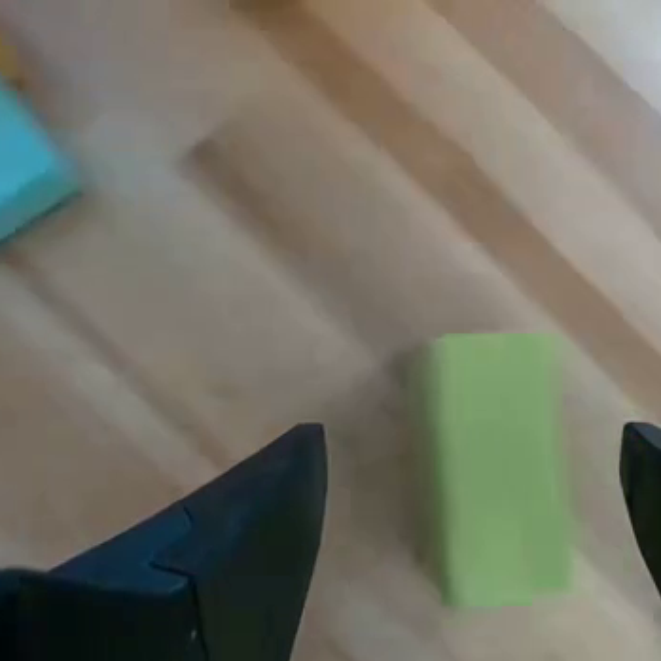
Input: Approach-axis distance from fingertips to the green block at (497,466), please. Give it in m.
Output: In the gripper's forward direction, the gap from the tips to the green block at (497,466) measures 0.024 m.
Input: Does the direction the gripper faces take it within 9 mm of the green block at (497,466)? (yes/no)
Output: No.
